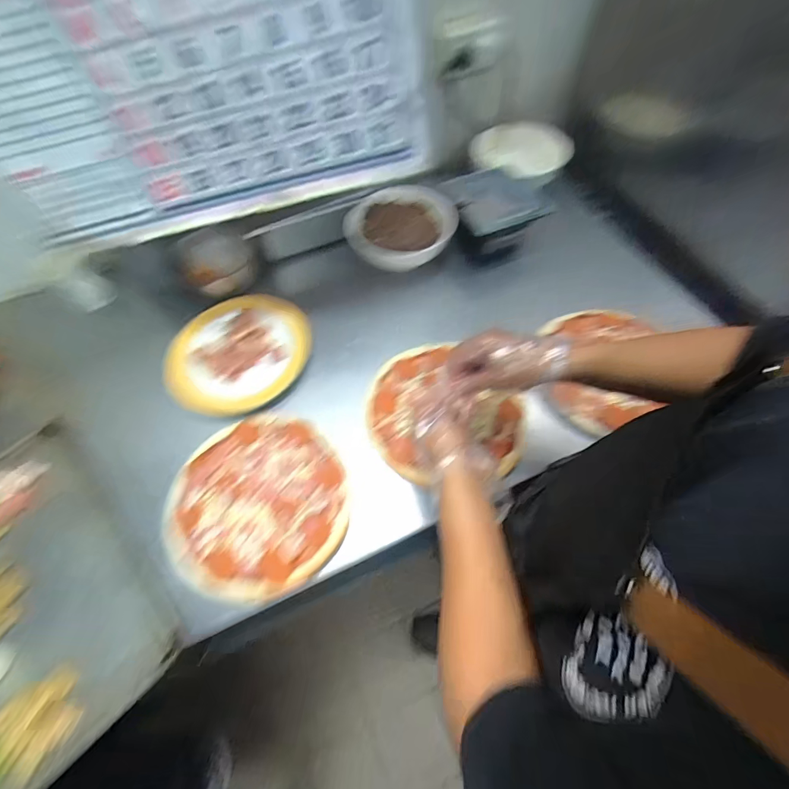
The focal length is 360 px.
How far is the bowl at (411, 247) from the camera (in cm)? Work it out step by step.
Opposite edges: (342, 227), (457, 227)
Actual size ≈ 22.5 cm
Apparent size = 457 - 342 = 115 px
Distance from the camera = focal length × actual size / apparent size = 360 × 22.5 / 115 = 70.4 cm
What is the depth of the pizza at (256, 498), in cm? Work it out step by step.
Opposite edges: (164, 510), (349, 510)
Actual size ≈ 26.8 cm
Apparent size = 349 - 164 = 185 px
Distance from the camera = focal length × actual size / apparent size = 360 × 26.8 / 185 = 52.2 cm
